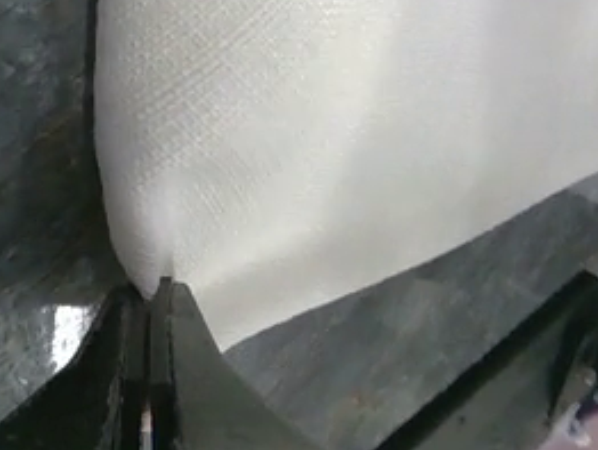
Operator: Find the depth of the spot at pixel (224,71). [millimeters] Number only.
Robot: 144
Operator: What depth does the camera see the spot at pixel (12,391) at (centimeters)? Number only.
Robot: 15.0
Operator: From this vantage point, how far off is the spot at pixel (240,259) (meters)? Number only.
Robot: 0.168
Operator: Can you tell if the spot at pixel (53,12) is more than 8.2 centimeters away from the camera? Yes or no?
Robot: Yes.
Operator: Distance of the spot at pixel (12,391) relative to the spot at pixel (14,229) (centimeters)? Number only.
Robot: 3.4
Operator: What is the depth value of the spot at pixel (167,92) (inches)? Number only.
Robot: 5.4
